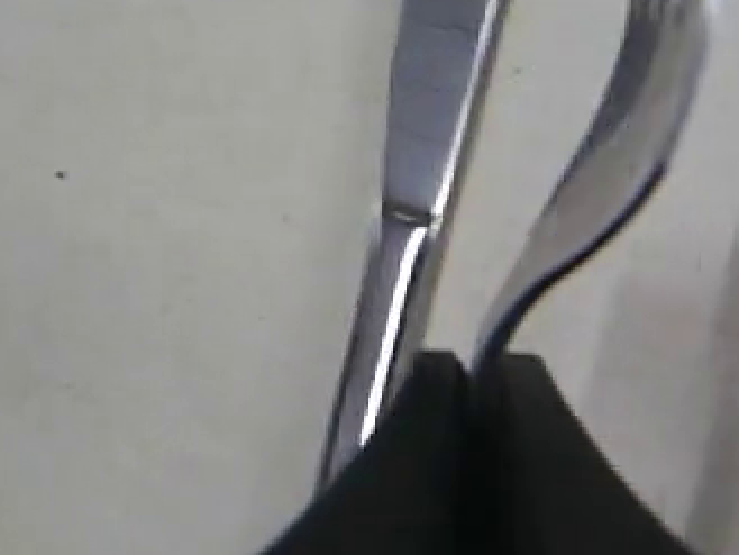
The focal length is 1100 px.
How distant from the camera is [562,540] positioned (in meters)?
0.081

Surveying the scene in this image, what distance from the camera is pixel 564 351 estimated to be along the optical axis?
0.169m

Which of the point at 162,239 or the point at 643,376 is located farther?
the point at 162,239

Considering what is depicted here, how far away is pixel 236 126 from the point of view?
19.3cm

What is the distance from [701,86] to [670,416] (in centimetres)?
4.8

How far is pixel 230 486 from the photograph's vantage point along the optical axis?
19.8 centimetres

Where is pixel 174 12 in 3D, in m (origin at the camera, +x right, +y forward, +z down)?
(-0.035, 0.198, -0.048)

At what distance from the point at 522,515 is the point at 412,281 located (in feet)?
0.314

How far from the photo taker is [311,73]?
186 mm

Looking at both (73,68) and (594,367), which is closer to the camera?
(594,367)

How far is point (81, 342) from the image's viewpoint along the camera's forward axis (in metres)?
0.211

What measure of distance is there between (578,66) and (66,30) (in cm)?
10.0

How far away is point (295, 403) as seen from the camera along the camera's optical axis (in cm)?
19.1

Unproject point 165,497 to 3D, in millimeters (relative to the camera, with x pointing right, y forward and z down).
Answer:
(-36, 205, 38)

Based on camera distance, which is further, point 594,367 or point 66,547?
point 66,547

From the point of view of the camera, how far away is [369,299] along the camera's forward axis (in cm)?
18.3

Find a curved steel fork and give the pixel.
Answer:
[665, 1]

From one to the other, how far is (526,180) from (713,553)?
60 millimetres
